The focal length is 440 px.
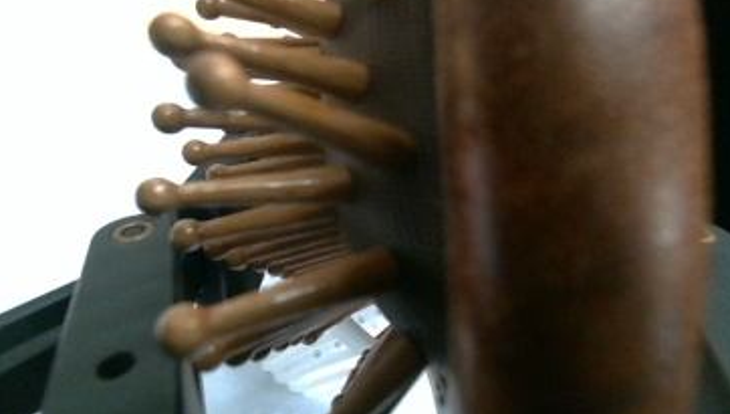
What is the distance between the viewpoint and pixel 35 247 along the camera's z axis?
0.16 meters

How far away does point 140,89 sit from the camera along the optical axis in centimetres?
21.8

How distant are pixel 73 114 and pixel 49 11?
0.09 meters

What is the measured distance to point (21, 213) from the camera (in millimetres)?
165

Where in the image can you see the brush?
[567, 207]

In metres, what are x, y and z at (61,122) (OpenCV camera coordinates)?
(-0.135, -0.038, 0.190)

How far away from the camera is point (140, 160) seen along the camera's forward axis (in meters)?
0.20

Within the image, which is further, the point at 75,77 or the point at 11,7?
the point at 11,7

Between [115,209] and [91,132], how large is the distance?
4.1 centimetres

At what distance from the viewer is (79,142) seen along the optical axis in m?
0.19

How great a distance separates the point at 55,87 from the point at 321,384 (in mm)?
178

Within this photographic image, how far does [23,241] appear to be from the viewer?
16.2cm

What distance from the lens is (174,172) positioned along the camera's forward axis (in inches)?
8.13

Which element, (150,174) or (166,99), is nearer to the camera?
(150,174)

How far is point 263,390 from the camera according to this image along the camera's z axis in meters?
0.18

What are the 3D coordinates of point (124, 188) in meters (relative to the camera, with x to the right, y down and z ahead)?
(-0.106, -0.008, 0.190)
